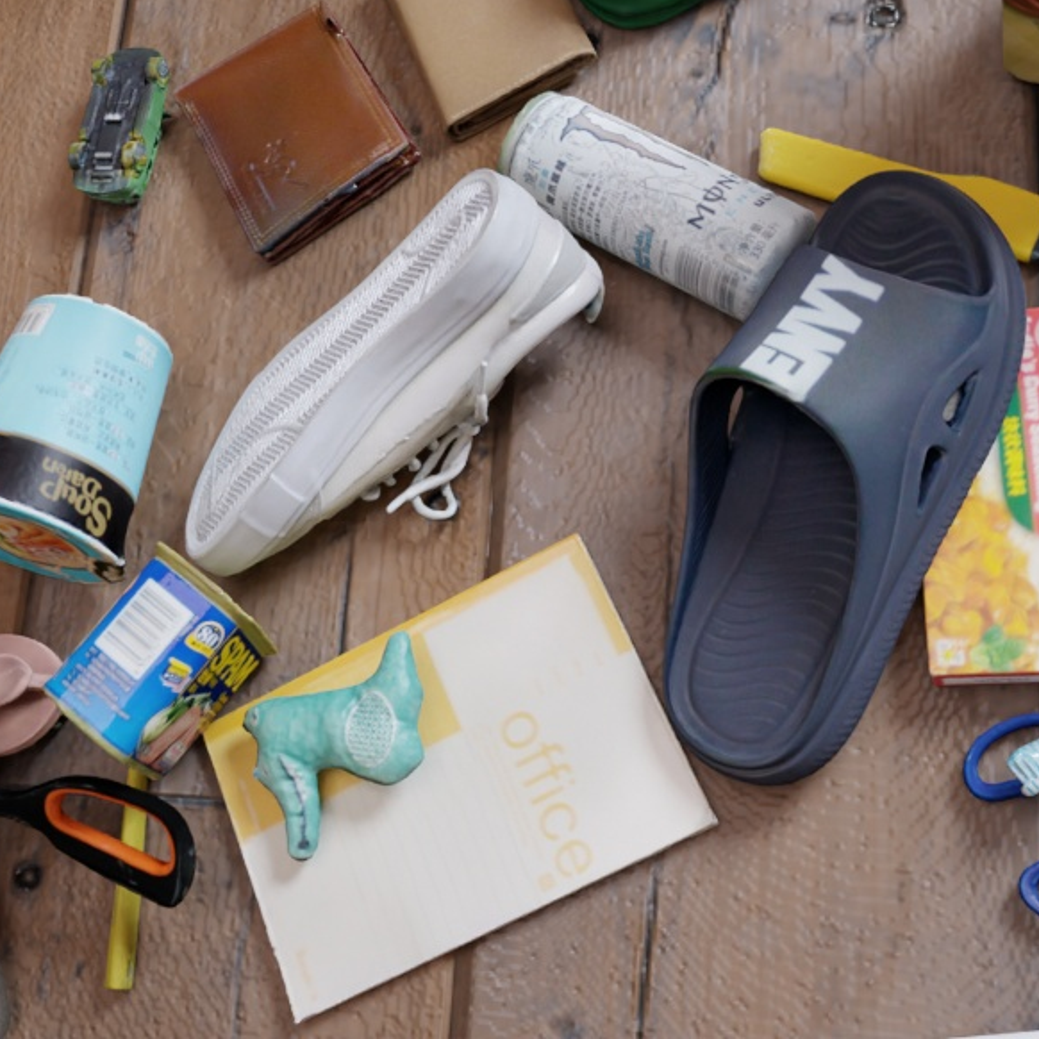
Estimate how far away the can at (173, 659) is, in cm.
74.3
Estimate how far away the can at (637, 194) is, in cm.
76.5
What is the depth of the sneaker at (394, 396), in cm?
77.5
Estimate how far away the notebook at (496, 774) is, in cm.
73.6
